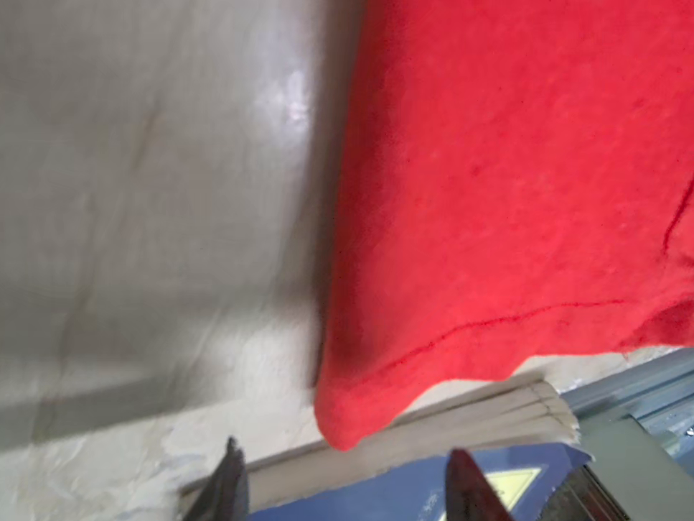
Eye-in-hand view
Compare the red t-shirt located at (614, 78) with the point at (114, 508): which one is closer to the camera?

red t-shirt located at (614, 78)

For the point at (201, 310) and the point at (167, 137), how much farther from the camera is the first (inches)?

0.9

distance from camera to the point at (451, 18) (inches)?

2.6

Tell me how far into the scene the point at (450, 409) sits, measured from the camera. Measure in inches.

6.4

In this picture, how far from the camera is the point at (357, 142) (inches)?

3.0

